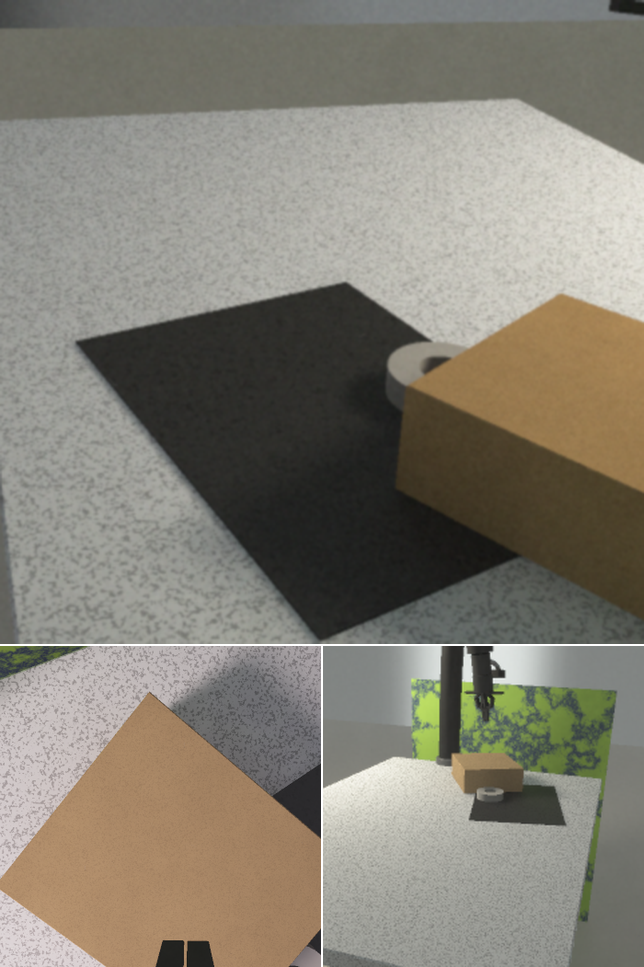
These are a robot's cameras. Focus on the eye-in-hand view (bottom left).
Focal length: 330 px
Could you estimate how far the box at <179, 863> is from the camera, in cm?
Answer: 22.8cm.
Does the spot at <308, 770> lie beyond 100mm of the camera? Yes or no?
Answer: Yes.
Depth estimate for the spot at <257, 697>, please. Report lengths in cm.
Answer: 29.3cm.
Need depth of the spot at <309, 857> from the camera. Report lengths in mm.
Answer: 225mm.
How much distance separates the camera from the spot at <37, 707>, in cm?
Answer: 29.9cm.
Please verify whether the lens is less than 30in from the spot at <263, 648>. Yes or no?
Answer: Yes.
